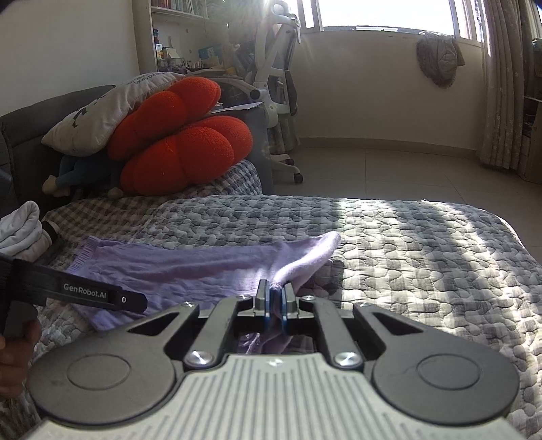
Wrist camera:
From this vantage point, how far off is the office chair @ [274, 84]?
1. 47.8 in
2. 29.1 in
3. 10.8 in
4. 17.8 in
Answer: 1.
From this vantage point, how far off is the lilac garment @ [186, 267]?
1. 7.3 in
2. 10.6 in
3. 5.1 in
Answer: 2.
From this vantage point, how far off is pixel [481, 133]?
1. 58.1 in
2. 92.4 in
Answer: 1.
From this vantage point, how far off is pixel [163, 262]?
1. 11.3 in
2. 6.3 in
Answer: 1.
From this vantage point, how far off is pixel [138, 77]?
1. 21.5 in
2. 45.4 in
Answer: 1.
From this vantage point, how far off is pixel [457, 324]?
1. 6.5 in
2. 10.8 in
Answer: 1.
